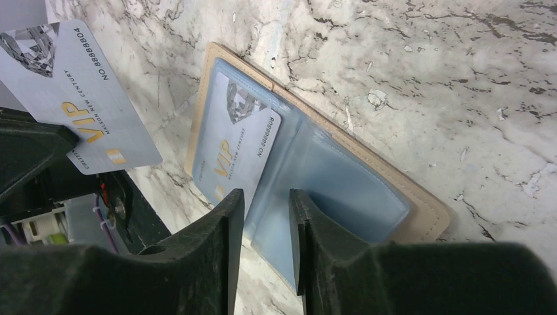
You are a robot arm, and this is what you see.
tcp to the white VIP credit card @ (56, 75) along the approach axis, how far
A) 2.0 centimetres
B) 3.8 centimetres
C) 1.1 centimetres
D) 7.0 centimetres
B
Is the arm lined up on the white VIP credit card @ (56, 75), give or take 5 centimetres?
A) No
B) Yes
A
